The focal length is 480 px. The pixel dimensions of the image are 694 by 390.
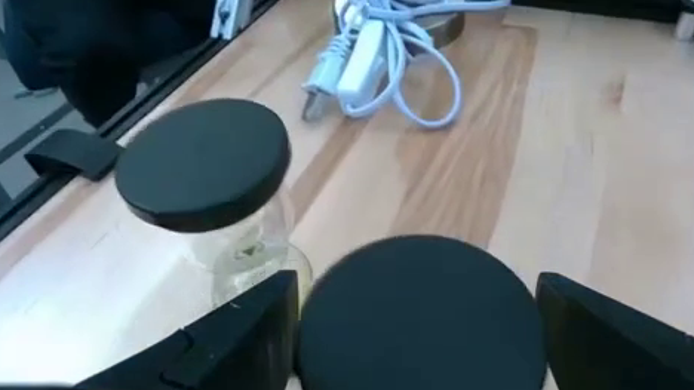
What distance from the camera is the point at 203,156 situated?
129 millimetres

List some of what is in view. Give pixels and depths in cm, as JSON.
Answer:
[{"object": "upright black-capped hourglass", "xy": [417, 329], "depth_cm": 8.6}]

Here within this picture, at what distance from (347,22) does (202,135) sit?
0.192m

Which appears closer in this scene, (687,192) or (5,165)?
(687,192)

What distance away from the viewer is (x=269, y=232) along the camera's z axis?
0.147 metres

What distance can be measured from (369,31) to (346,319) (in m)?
0.237

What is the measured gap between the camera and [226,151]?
12.9cm

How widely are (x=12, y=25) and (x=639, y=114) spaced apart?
1.228 m

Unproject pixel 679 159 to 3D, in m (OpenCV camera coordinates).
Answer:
(0.171, -0.018, 0.238)

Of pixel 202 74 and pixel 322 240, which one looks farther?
pixel 202 74

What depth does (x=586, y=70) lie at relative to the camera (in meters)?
0.300

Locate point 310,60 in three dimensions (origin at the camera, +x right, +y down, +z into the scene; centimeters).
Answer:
(-2.5, -9.5, 34.6)

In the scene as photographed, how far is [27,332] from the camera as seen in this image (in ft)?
0.708

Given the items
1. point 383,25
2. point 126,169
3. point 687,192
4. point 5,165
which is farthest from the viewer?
point 5,165

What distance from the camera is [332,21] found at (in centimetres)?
38.2

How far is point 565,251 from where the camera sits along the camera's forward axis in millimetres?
209

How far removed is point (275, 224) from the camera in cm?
14.7

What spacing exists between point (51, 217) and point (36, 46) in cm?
97.9
